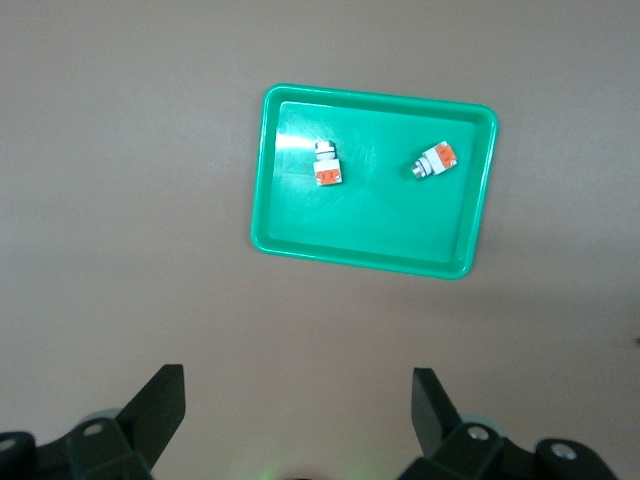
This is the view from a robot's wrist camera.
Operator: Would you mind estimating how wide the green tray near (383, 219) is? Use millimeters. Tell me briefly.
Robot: Around 336 millimetres across.
